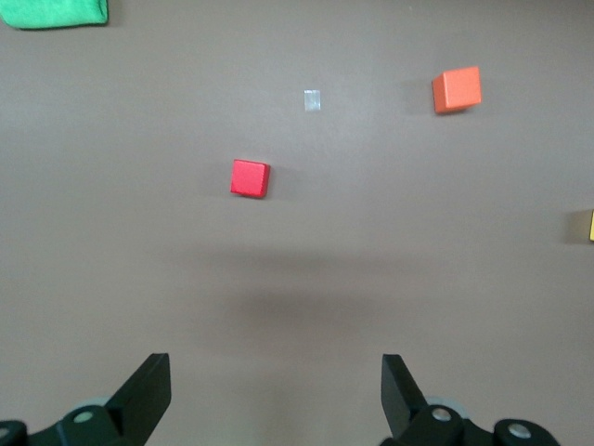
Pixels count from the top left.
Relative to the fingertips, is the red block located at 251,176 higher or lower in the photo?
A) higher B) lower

A

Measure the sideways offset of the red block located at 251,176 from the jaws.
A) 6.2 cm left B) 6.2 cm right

A

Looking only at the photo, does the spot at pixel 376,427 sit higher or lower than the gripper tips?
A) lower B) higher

A

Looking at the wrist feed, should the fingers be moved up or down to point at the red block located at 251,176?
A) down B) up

B

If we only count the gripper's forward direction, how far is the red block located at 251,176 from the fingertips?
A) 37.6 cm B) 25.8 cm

A

